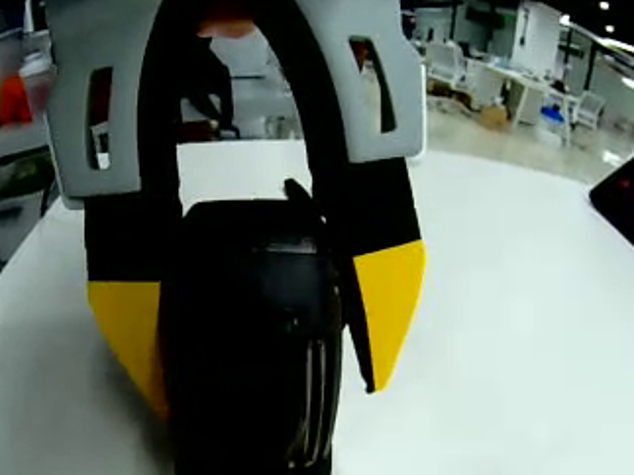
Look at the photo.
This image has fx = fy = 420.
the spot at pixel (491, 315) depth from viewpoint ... 224mm.
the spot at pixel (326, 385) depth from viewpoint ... 94mm.
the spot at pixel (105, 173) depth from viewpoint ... 99mm.
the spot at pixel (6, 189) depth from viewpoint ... 1152mm.
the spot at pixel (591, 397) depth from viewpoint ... 176mm.
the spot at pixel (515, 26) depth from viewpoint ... 4447mm.
